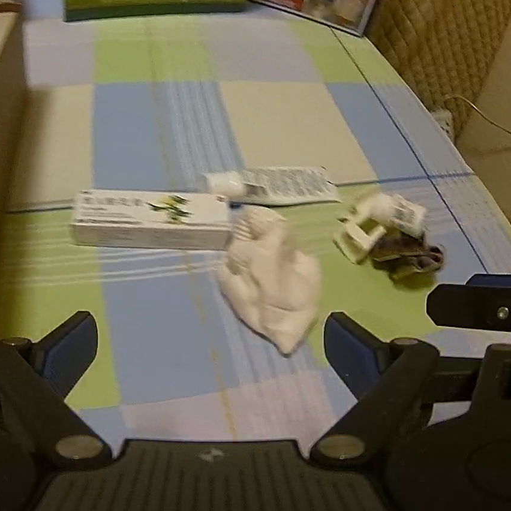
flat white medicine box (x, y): <152, 219>
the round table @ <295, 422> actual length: Round table not found.
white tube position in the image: <271, 184>
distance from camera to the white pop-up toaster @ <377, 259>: No white pop-up toaster in view.
